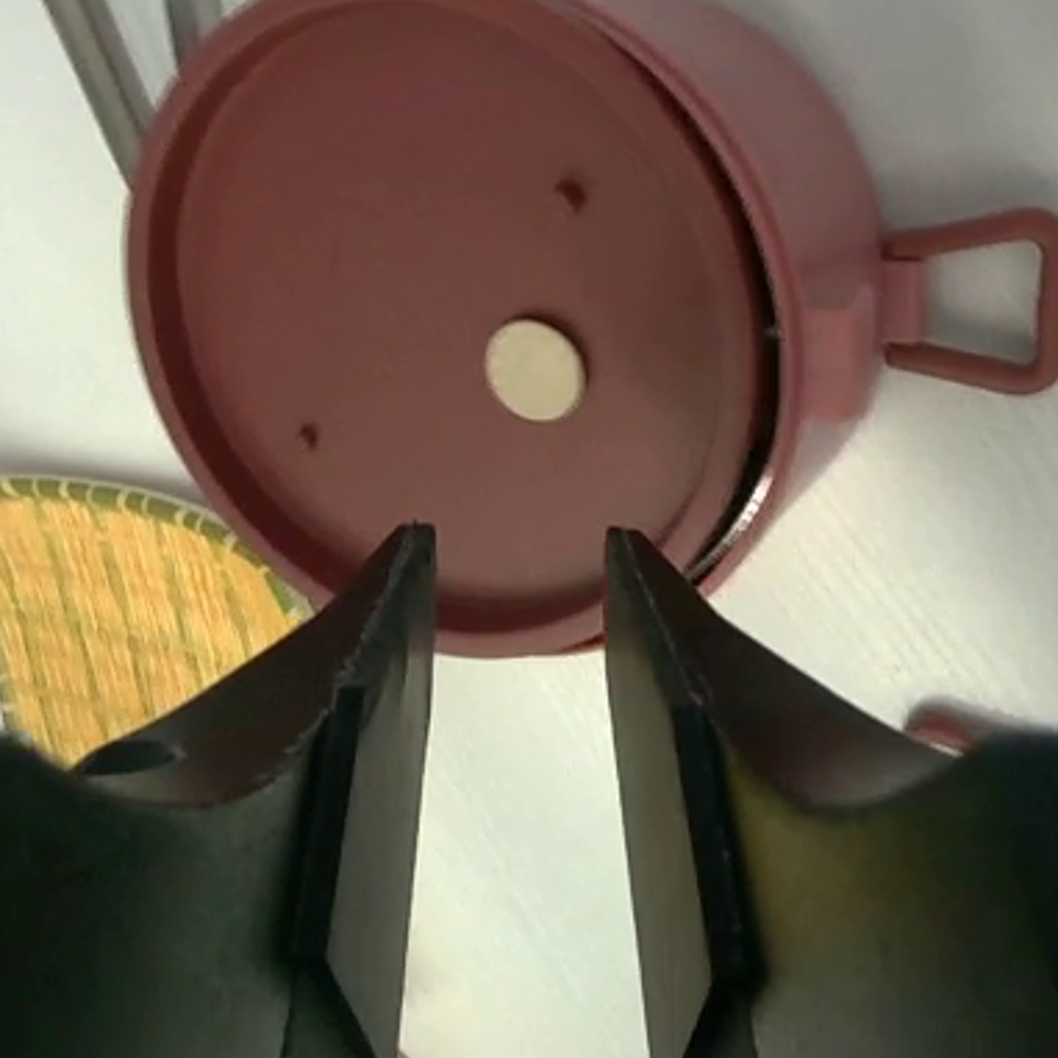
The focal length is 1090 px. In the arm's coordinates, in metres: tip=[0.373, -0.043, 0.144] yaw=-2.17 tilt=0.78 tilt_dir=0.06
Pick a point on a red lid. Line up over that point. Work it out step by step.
Red lid: at (442, 259)
Where the gripper would land: (701, 429)
Offset right in the picture ≈ -0.055 m
Offset up in the picture ≈ 0.028 m
Picture right, in the arm's axes = (cos(yaw), sin(yaw)) = (cos(-2.17), sin(-2.17)) = (-0.564, -0.826)
Picture up, in the arm's axes = (-sin(yaw), cos(yaw)) = (0.826, -0.564)
Move = offset right × picture right + offset up × picture up = -0.055 × (-0.564, -0.826) + 0.028 × (0.826, -0.564) = (0.054, 0.030) m
Goal = tip + move = (0.373, -0.043) + (0.054, 0.030) = (0.427, -0.013) m
Distance to move = √(0.054² + 0.030²) = 0.062 m
Lined up before moving (within 0.02 m)? 0.062 ≥ 0.02, so no
